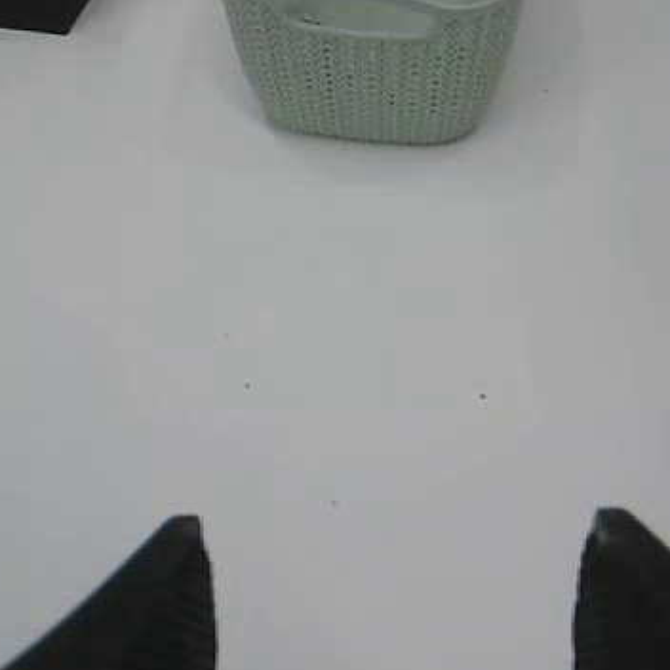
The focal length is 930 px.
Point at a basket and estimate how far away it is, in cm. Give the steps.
Position in the image: (368, 58)
Edges: (231, 34), (514, 34)
Size in pixels = 514 - 231 = 283 px
True size ~ 13.7 cm
Depth = focal length * true size / size in pixels = 930 * 13.7 / 283 = 45.0 cm
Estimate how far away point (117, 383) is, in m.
0.40
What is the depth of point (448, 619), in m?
0.34
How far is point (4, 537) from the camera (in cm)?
36.0
